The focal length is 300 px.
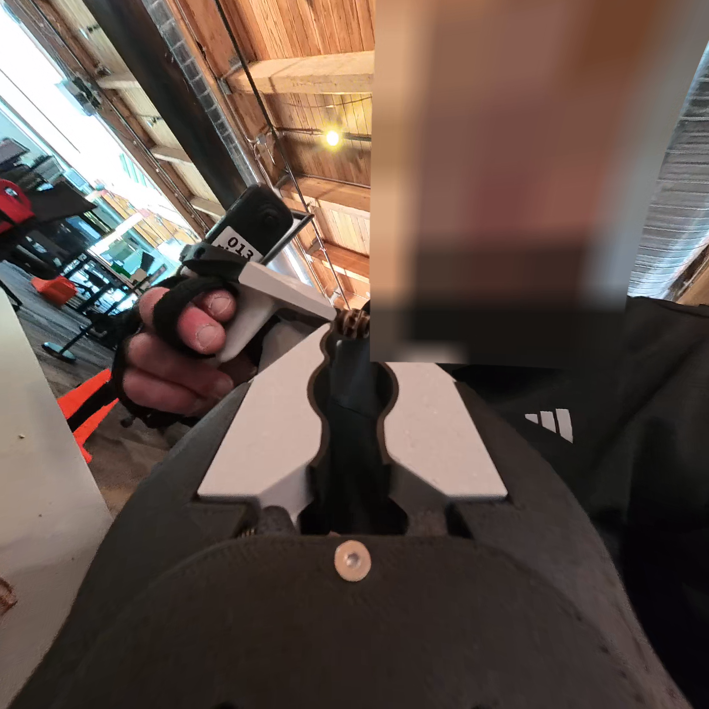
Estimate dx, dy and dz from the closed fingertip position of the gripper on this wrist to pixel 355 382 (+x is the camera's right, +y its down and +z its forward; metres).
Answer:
(0.000, 0.047, 0.180)

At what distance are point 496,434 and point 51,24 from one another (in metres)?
8.04

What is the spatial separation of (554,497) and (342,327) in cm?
10.9

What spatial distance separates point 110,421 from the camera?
2.06 meters

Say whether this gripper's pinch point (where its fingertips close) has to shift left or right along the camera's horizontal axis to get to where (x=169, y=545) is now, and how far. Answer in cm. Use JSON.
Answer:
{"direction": "left", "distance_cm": 3.4}

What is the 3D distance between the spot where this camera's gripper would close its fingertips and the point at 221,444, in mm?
93

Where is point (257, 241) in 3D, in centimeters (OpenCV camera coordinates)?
(-8.4, -9.8, 25.8)

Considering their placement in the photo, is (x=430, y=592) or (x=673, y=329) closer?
(x=430, y=592)

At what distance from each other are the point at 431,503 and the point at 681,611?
221mm

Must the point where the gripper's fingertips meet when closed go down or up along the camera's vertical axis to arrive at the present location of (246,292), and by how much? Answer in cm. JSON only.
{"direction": "up", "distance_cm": 2.2}

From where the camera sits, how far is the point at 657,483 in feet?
0.59

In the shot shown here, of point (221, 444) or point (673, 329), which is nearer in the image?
point (221, 444)

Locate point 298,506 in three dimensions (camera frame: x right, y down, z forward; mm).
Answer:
(-14, 37, 73)

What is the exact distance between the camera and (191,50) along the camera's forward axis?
9.094ft

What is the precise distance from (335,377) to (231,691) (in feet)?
1.03

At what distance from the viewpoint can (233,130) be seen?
332.2 centimetres

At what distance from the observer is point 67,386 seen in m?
2.06

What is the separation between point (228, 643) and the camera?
4.1cm

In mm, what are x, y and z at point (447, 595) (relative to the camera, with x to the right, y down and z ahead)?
(14, 37, 45)

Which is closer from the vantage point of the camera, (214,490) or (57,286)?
(214,490)

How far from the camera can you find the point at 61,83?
452.2 centimetres

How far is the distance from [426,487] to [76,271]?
6499 mm

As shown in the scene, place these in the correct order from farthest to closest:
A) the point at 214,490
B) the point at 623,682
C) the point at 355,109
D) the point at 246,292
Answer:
the point at 355,109, the point at 246,292, the point at 214,490, the point at 623,682

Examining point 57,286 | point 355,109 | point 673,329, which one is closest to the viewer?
point 673,329

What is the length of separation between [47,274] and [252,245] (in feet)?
10.67

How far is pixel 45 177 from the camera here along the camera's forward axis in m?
2.06

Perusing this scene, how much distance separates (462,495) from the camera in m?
0.06
